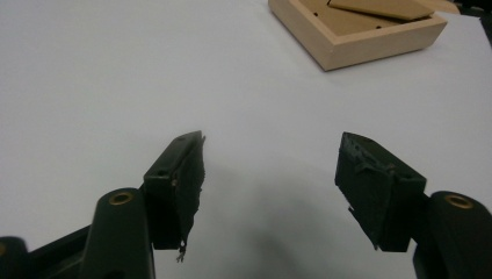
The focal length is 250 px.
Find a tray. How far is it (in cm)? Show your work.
Position in the image: (370, 49)
Opposite edges: (292, 35), (438, 35)
Apparent size = 438 - 292 = 146 px
True size ≈ 13.2 cm
Distance from the camera = focal length * true size / apparent size = 250 * 13.2 / 146 = 22.6 cm
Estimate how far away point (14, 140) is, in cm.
16.6
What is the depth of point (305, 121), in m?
0.187
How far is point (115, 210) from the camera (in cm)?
6.2
